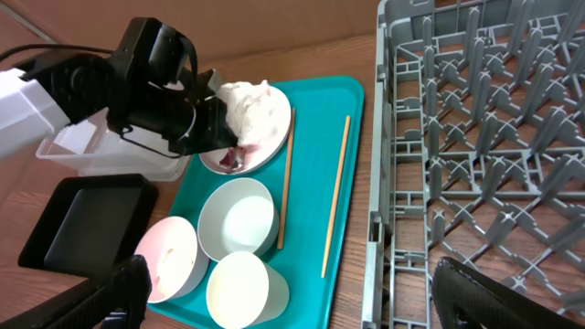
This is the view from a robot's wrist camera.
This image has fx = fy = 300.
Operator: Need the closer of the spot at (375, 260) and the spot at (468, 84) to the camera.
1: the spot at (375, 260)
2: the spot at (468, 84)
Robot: 1
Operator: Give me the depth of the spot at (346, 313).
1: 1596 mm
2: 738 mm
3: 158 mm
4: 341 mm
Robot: 4
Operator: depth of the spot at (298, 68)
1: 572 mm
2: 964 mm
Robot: 1
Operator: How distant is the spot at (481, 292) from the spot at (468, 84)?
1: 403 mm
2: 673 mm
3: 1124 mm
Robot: 1
